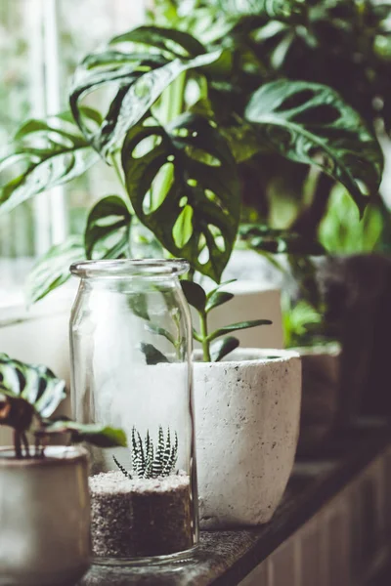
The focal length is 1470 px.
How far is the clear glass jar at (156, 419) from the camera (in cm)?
102.7
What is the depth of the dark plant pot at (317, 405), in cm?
146.9
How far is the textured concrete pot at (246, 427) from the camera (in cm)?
109.2
